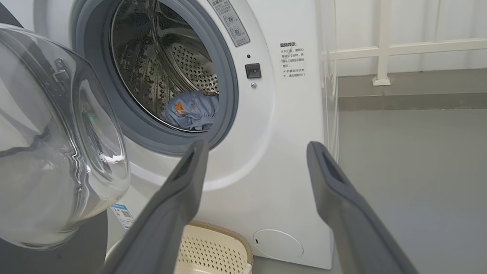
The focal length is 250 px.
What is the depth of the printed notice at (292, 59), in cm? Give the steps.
Actual span ≈ 4.5 cm
Edge pixels: (292, 41), (293, 77)
Span in the image = sqrt((293 - 292)^2 + (77 - 41)^2) = 36 px
Depth = focal length * actual span / span in the image = 250 * 4.5 / 36 = 31.2 cm
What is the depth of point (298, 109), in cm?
34.1
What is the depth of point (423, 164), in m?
0.729
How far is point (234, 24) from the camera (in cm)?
33.0
